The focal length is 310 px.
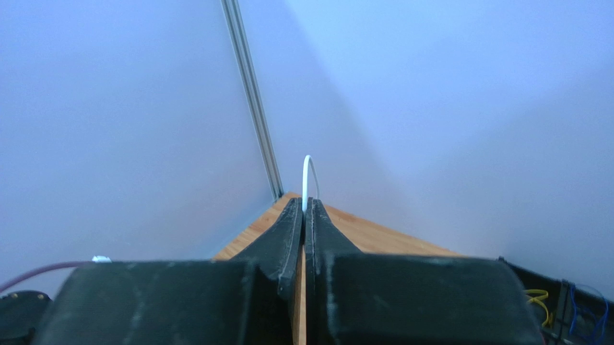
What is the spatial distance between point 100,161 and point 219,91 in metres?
0.358

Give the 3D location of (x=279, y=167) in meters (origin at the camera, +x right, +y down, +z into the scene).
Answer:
(-0.081, -0.014, 1.093)

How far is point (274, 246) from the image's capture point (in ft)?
0.291

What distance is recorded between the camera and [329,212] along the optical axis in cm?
100.9

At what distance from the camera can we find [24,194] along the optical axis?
0.597 m

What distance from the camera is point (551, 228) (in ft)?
2.014

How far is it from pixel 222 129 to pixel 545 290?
88.6cm

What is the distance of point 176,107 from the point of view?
0.793m

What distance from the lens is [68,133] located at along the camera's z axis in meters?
0.630

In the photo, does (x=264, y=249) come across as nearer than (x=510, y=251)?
Yes

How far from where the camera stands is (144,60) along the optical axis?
0.710 meters

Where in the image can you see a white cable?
(306,176)

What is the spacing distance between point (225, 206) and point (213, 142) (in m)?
0.219

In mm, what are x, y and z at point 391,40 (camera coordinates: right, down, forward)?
(178, -264, 620)

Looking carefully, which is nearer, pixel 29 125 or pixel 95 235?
pixel 29 125

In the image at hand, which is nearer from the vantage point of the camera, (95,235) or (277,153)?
(95,235)

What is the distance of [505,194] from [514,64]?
0.268 meters

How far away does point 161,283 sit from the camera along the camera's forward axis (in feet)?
0.109
